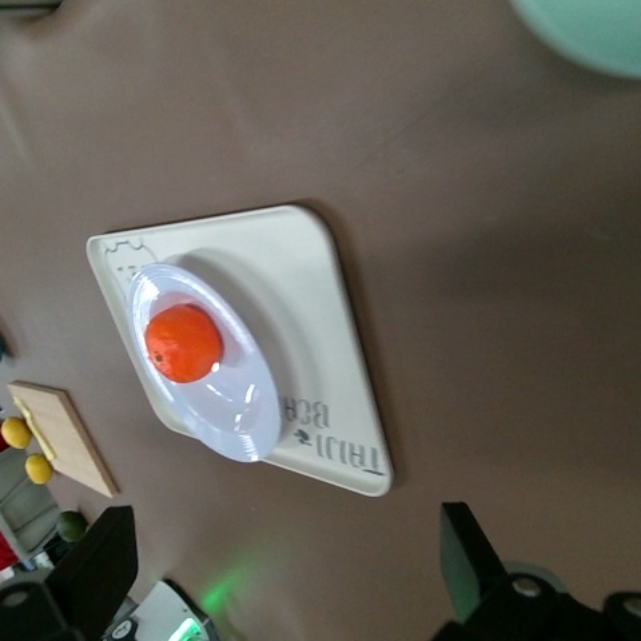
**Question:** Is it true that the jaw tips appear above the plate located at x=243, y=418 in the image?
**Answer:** No.

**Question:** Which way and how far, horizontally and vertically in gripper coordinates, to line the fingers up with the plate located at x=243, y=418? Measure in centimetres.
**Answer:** It's 7.1 centimetres to the left and 8.7 centimetres down.

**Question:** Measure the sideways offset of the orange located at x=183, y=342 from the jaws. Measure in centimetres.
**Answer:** Estimate: 11.7 centimetres to the left.

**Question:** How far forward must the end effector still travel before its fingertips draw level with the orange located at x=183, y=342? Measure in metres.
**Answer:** Around 0.322 metres to go.

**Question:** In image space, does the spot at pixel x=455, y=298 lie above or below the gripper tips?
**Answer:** In the shot, the spot at pixel x=455, y=298 is above the gripper tips.

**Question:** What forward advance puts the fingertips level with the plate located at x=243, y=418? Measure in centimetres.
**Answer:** About 38.0 centimetres along the axis.

